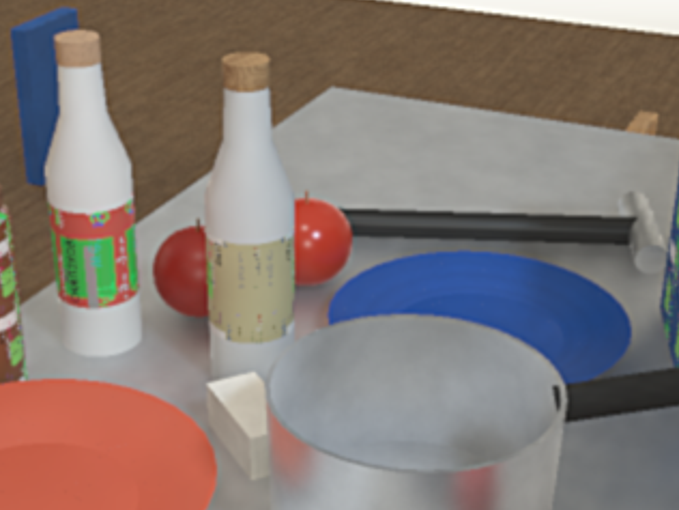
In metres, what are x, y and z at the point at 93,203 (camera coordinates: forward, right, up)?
(0.898, -0.170, 0.036)

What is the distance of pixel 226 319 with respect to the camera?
2.910 ft

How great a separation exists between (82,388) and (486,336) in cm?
27.5

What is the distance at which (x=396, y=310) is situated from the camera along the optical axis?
100.9 centimetres

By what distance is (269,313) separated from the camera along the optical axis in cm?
88.4

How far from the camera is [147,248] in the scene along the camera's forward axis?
1.116m

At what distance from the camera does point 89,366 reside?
0.937 metres

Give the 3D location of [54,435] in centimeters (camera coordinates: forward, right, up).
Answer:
(84.6, -18.7, -11.8)

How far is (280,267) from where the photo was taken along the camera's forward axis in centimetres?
87.5

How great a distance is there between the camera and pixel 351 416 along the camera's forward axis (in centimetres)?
83.3

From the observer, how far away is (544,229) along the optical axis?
1.116 m

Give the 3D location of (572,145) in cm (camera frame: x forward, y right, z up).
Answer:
(134.4, 23.7, 11.1)

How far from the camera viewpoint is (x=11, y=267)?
86.5cm
